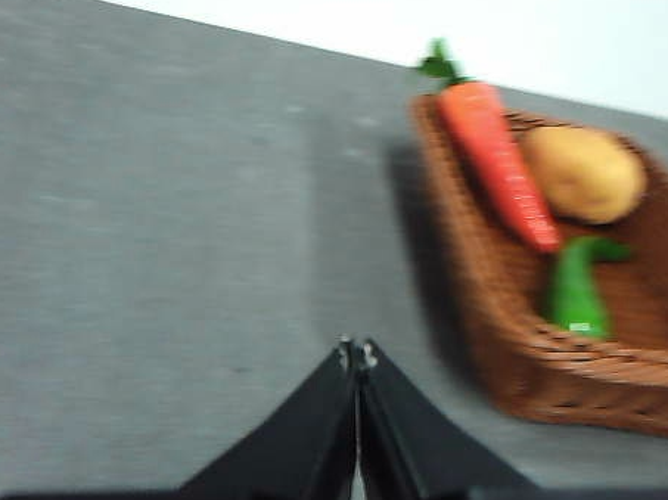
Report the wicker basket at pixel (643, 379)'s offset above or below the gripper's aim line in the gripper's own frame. Down: 7.8 cm
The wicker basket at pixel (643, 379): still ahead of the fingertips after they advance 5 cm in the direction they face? Yes
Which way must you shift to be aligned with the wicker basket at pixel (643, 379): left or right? right
